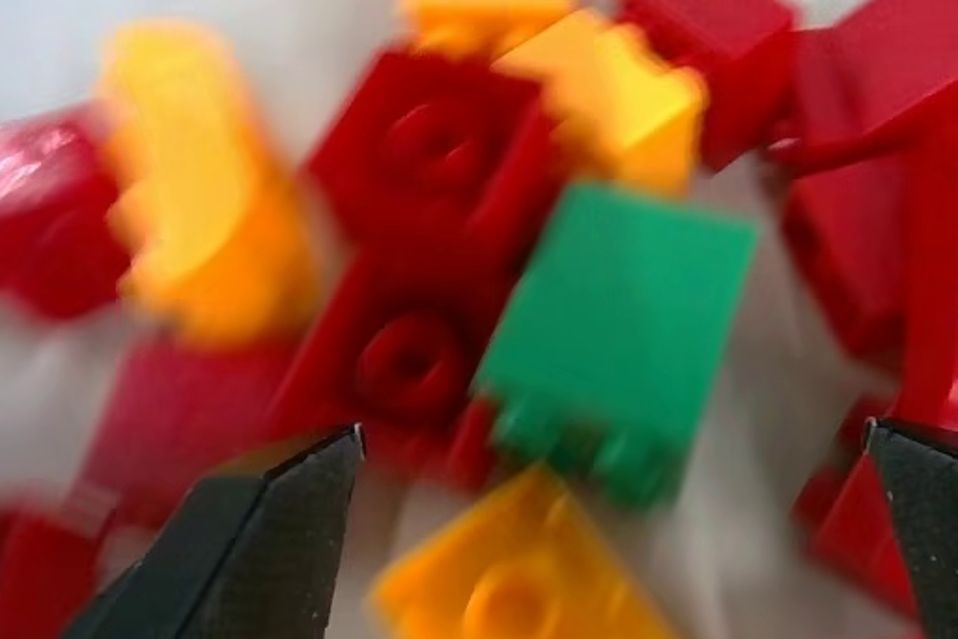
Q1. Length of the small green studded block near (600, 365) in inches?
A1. 2 in

